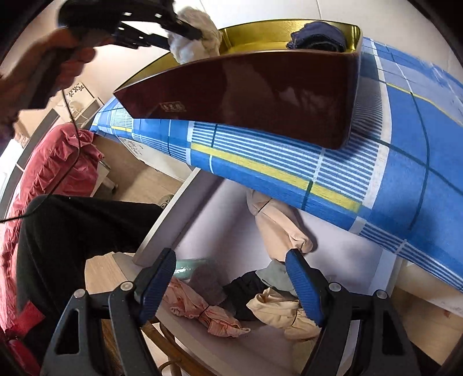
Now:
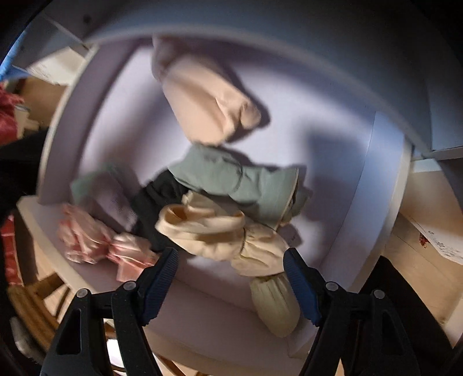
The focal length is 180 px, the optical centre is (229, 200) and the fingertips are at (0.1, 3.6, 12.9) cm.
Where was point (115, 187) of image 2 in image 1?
[211, 276]
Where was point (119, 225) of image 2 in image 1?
[212, 300]
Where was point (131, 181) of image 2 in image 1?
[222, 274]
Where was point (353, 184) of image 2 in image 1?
[367, 284]
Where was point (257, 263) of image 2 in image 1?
[301, 330]
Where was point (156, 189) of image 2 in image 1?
[246, 283]
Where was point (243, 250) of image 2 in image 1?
[294, 322]
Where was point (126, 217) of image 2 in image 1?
[218, 296]
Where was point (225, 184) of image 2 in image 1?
[289, 285]
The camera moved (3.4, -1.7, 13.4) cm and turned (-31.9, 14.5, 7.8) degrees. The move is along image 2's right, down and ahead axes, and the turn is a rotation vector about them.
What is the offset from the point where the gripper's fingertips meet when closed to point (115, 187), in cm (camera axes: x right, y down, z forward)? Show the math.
In image 1: (211, 276)
Lens distortion: too large to triangulate
Estimated depth ~ 20.9 cm
Right of the camera ~ -15.5 cm
Down from the camera ~ -1.9 cm
Offset = (right, down, depth) - fingertips = (-15.5, -1.9, 20.9) - (0.1, 3.6, 12.9) = (-15.6, -5.5, 8.0) cm
If I closed now, would that point be between the fingertips? no
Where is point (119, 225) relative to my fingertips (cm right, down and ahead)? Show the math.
In image 1: (212, 300)
Lens distortion: too large to triangulate
Estimated depth ~ 20.8 cm
Right of the camera ~ -14.8 cm
Down from the camera ~ 3.3 cm
Offset = (right, down, depth) - fingertips = (-14.8, 3.3, 20.8) - (0.1, 3.6, 12.9) = (-14.9, -0.3, 7.9) cm
If I closed now, would that point be between the fingertips? no
